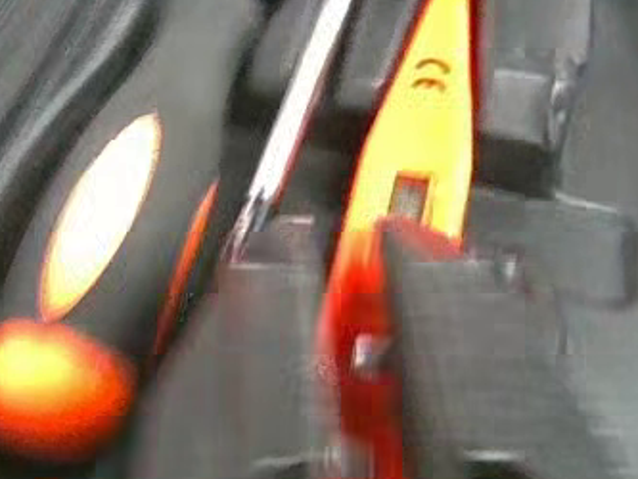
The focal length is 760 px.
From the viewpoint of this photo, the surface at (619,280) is 13.0 centimetres away.
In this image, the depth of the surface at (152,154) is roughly 11.0 centimetres.
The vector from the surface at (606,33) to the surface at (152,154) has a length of 10.5 centimetres.
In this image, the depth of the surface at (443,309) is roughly 10.2 centimetres.
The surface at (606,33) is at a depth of 16.1 centimetres.
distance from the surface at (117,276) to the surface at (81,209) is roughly 1.2 centimetres
